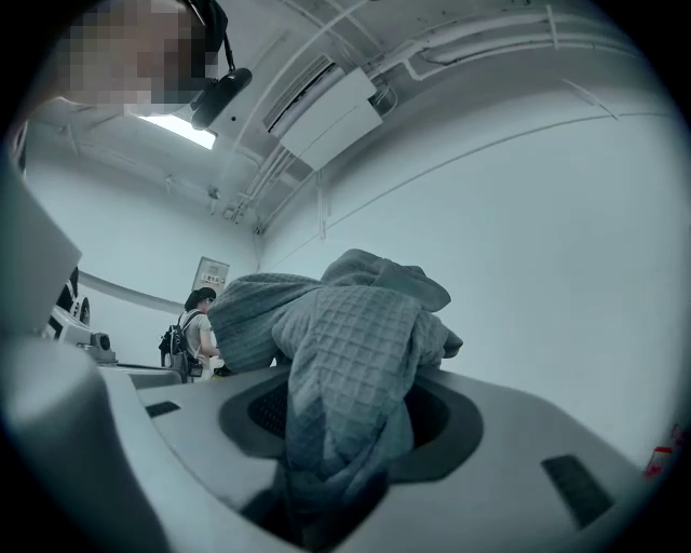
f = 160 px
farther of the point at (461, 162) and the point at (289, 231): The point at (289, 231)
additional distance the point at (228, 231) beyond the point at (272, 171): 2 feet
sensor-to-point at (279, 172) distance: 6 feet
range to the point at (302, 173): 7 feet
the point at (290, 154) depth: 5 feet
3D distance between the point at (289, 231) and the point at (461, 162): 6 feet
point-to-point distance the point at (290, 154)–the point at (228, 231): 5 feet
